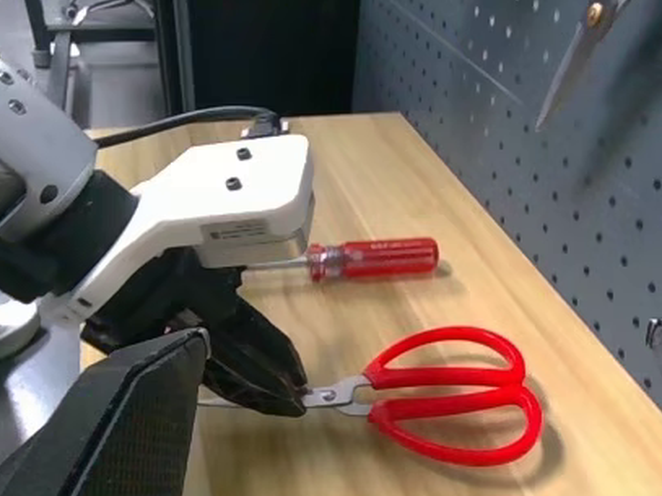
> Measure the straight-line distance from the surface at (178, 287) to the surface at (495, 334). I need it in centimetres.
18.2 cm
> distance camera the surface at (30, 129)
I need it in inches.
9.1 in
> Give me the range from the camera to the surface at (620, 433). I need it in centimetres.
31.4 cm
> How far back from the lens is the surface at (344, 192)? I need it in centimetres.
50.8 cm
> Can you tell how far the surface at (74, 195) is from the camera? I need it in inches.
9.3 in
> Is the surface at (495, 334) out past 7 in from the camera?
Yes
